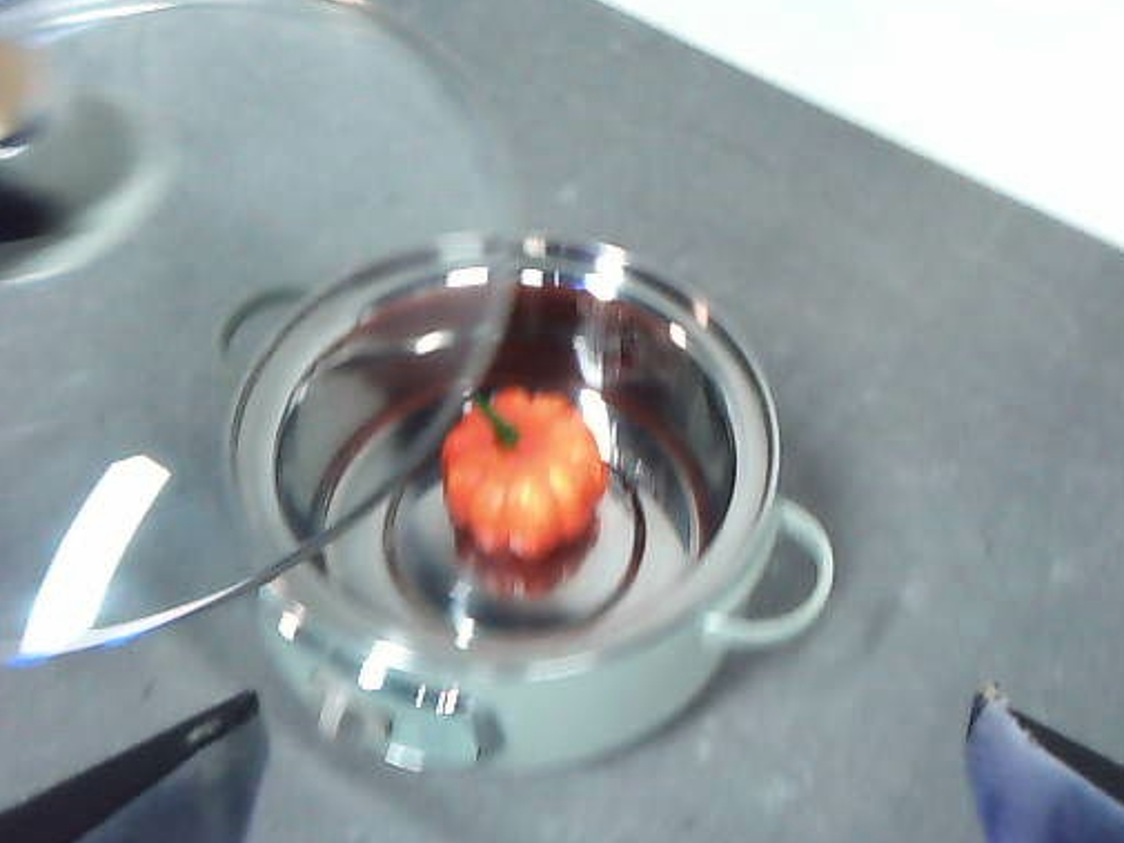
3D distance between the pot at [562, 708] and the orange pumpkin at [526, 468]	112 mm
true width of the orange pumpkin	74 mm
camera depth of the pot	406 mm
